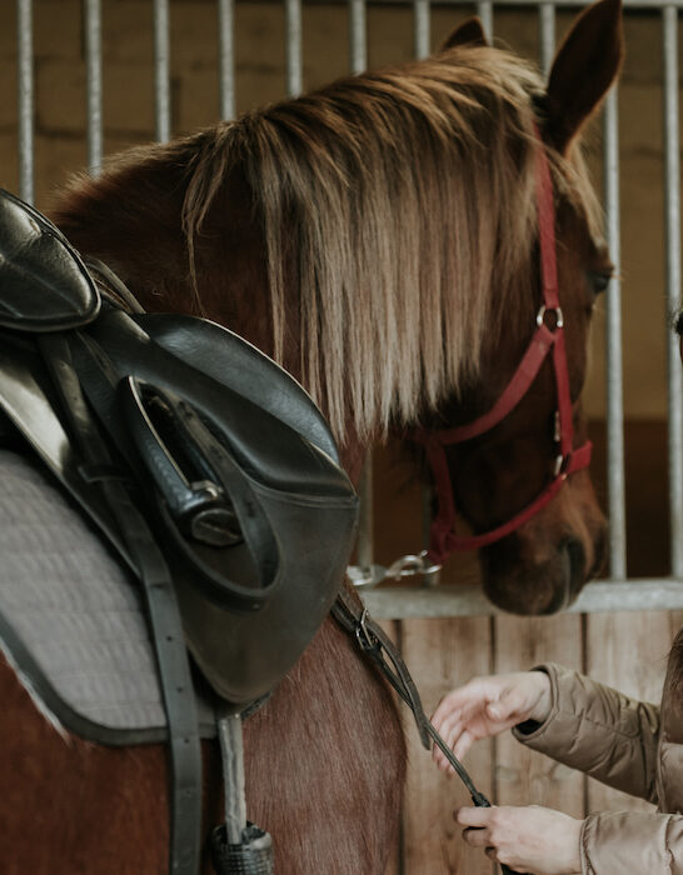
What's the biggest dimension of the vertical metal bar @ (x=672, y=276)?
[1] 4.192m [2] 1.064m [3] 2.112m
[2] 1.064m
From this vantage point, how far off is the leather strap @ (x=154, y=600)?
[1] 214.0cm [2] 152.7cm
[2] 152.7cm
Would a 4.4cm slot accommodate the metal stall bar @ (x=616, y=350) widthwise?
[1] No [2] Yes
[2] Yes
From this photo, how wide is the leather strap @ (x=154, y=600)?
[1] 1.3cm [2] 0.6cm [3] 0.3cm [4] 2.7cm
[4] 2.7cm
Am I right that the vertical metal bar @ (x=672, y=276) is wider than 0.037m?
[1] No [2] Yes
[1] No
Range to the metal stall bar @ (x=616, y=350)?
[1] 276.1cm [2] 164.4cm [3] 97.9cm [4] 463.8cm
[1] 276.1cm
